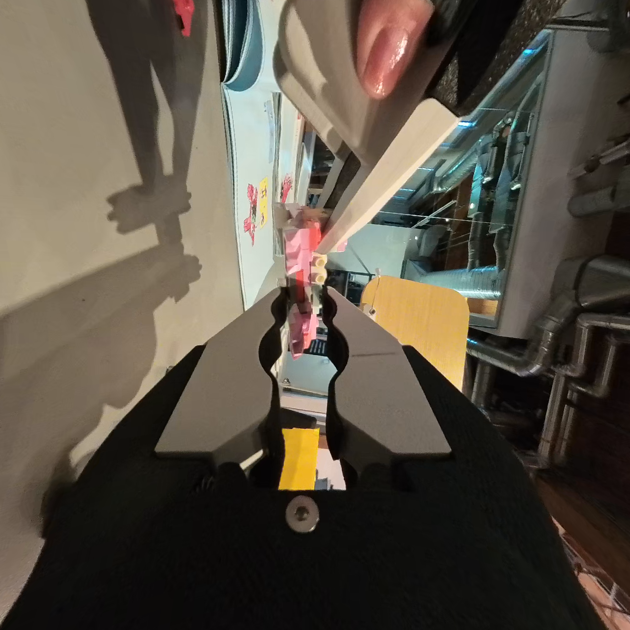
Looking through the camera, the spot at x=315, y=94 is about 90 mm away.
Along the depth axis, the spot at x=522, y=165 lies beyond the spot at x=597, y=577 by 916 mm.
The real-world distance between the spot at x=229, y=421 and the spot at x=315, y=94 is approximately 100 mm.
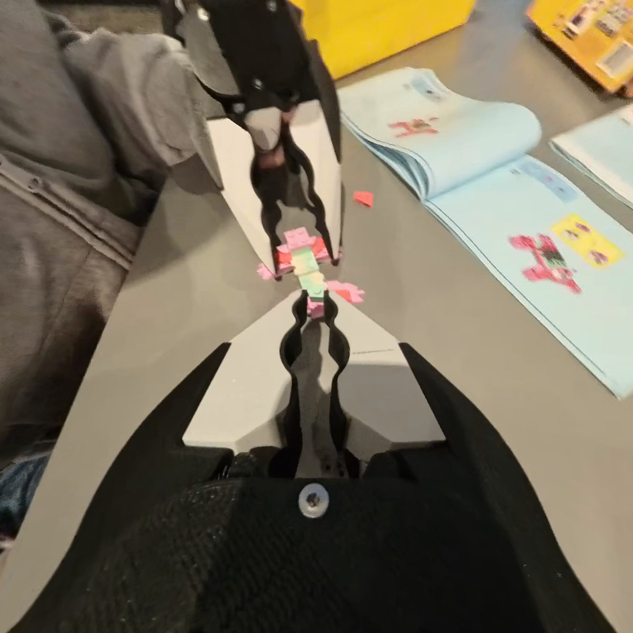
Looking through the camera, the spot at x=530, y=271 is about 209 mm away.
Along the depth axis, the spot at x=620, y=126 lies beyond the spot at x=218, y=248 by 40 mm.
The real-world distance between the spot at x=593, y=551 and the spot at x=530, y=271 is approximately 175 mm.
